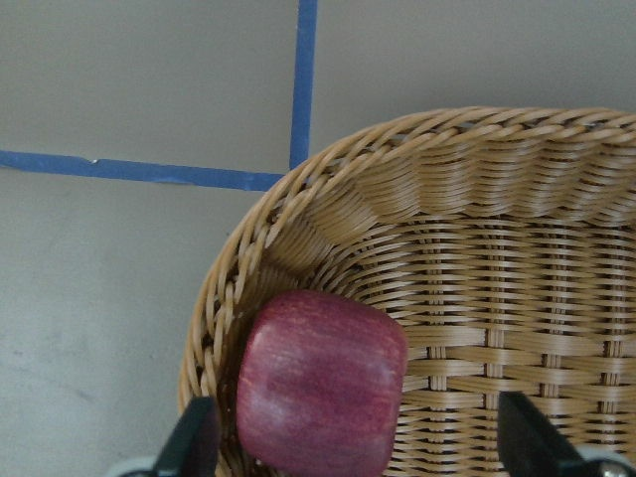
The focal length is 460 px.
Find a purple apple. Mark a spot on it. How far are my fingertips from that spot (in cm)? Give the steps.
Where the fingertips would meet: at (354, 405), depth ~ 16.0 cm
Purple apple: at (323, 367), depth ~ 17.7 cm
Ahead = object depth - fingertip depth = 17.7 - 16.0 = 1.7 cm
Right of the fingertips ~ -1.0 cm
Down from the fingertips ~ -0.8 cm
Distance = sqrt(ahead**2 + right**2 + down**2) = sqrt(1.7**2 + (-1.0)**2 + (-0.8)**2) = 2.1 cm
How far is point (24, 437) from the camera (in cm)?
27.8
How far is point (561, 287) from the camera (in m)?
0.239
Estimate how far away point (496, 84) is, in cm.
26.6
